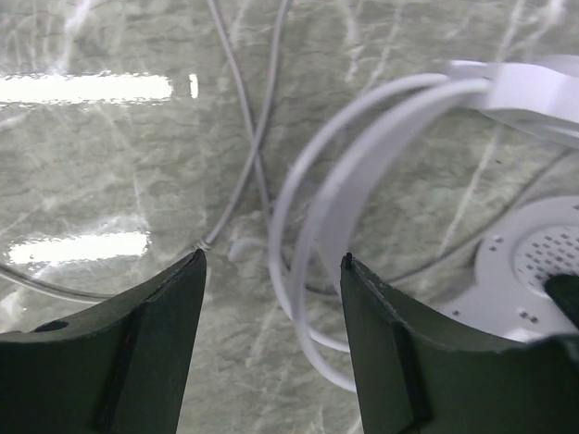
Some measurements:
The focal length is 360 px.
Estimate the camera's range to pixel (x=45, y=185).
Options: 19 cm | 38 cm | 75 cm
19 cm
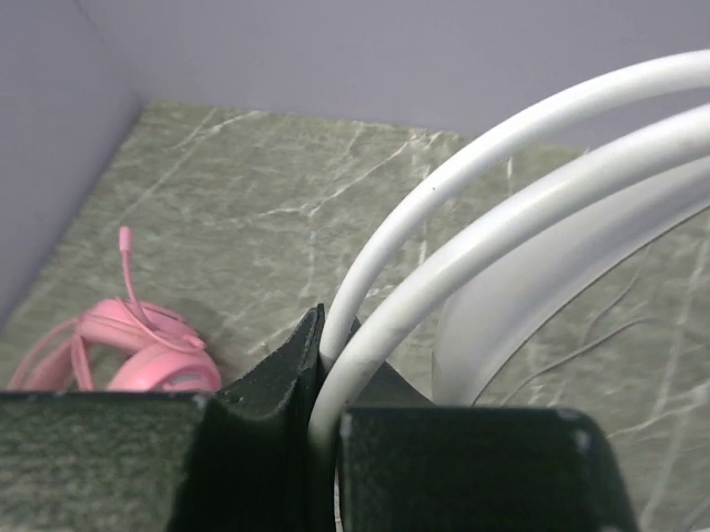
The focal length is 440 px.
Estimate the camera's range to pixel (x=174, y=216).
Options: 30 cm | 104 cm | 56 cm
56 cm
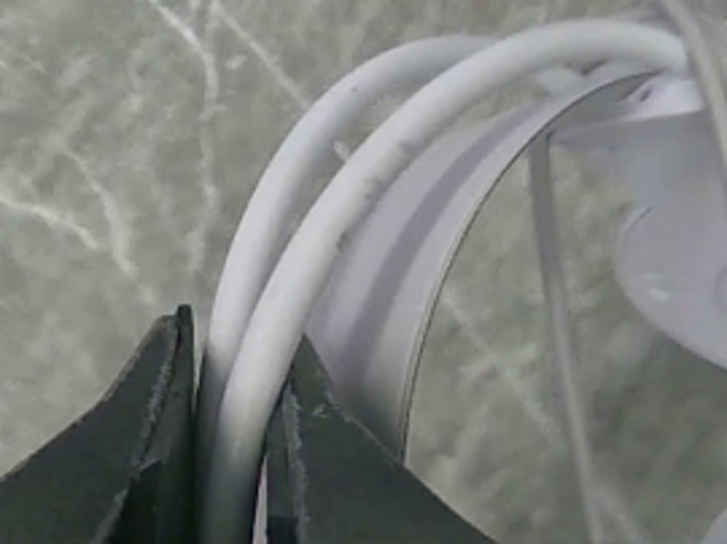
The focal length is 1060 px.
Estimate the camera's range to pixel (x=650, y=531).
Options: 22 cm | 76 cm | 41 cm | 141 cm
41 cm
